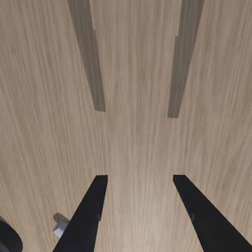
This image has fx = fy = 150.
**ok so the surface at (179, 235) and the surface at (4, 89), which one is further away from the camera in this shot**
the surface at (179, 235)

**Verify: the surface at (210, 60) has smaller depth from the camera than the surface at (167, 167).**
yes

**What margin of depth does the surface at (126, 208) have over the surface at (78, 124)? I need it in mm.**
~30 mm

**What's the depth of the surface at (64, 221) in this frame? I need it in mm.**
~179 mm

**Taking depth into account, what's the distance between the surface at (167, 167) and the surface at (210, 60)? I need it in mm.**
~97 mm

